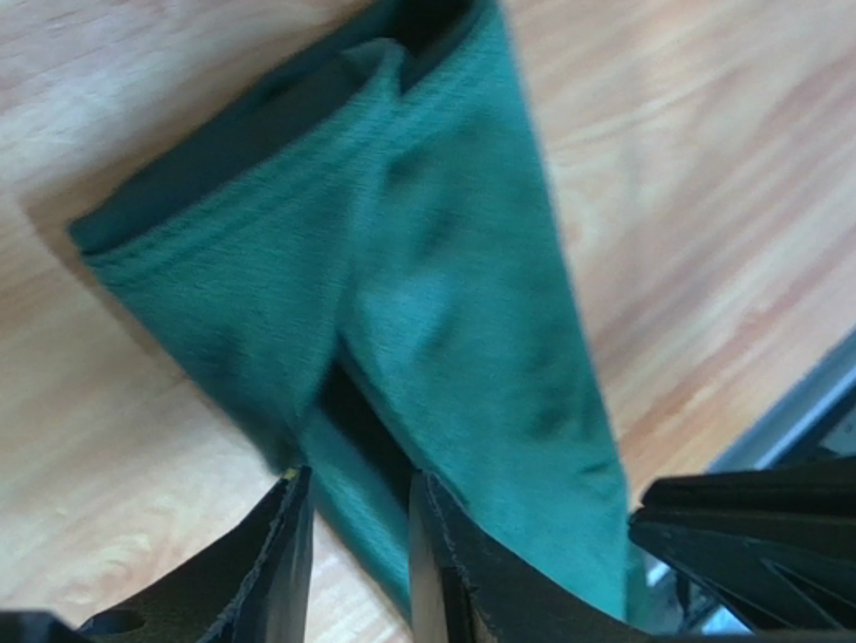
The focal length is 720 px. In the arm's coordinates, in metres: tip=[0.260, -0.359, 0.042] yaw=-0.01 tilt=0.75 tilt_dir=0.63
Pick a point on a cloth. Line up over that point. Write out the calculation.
Cloth: at (327, 247)
Going straight down, the gripper lands at: (315, 450)
Offset right in the picture: about 0.001 m
Offset up in the picture: about 0.048 m
Picture right, in the arm's axes = (cos(yaw), sin(yaw)) = (cos(-0.01), sin(-0.01)) = (1.000, -0.010)
Picture up, in the arm's axes = (-sin(yaw), cos(yaw)) = (0.010, 1.000)
Move = offset right * picture right + offset up * picture up = 0.001 * (1.000, -0.010) + 0.048 * (0.010, 1.000) = (0.001, 0.048) m
New position = tip + move = (0.260, -0.359) + (0.001, 0.048) = (0.261, -0.311) m
Length of the move = sqrt(0.001^2 + 0.048^2) = 0.048 m
Already lined up (within 0.02 m)? 0.048 >= 0.02, so no
